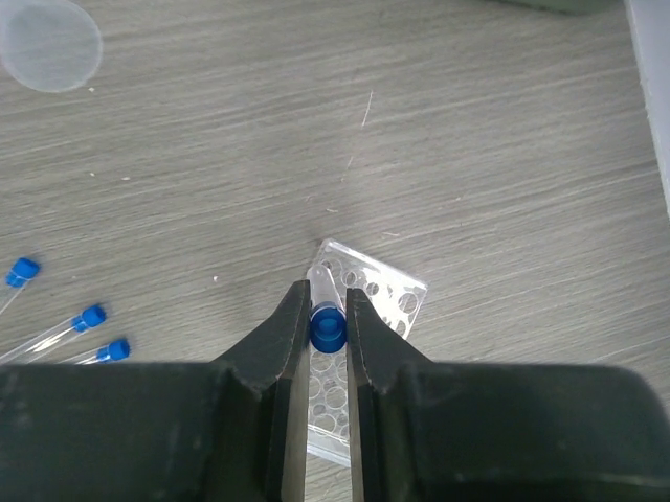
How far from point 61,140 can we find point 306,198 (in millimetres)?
169

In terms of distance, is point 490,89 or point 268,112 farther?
point 490,89

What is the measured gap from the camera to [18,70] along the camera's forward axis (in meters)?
0.269

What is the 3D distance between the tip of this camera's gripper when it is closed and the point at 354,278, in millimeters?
153

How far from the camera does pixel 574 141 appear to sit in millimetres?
330

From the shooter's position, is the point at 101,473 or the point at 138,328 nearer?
the point at 101,473

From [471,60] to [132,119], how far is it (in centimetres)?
25.5

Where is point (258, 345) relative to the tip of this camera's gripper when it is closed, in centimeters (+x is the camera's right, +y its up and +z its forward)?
(-1.5, -0.3, -5.9)

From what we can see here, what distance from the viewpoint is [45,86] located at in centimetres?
27.1

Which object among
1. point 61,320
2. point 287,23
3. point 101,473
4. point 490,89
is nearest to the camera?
point 101,473

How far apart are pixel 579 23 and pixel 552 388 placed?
0.402 m

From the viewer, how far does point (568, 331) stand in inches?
12.90

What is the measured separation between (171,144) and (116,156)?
3.7cm

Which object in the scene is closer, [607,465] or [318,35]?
[607,465]

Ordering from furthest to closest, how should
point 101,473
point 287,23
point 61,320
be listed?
point 287,23 → point 61,320 → point 101,473

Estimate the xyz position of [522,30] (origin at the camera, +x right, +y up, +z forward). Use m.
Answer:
(0.149, 0.176, 0.324)

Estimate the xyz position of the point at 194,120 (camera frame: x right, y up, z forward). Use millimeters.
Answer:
(-100, 91, 286)

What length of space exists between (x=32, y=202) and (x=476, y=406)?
1.056 feet

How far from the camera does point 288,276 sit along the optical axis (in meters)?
0.294

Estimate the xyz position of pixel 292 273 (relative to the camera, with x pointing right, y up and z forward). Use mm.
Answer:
(-32, -16, 295)

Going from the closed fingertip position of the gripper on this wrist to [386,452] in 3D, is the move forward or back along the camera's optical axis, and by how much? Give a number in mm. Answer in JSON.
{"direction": "back", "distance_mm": 95}

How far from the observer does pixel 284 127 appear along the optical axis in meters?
0.295

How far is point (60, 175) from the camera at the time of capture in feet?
0.892

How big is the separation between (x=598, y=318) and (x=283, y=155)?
0.930ft

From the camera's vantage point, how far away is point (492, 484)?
0.028 m

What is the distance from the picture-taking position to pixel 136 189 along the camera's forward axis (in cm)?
27.9

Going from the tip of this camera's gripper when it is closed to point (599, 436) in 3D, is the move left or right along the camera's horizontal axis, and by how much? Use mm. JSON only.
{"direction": "right", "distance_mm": 22}
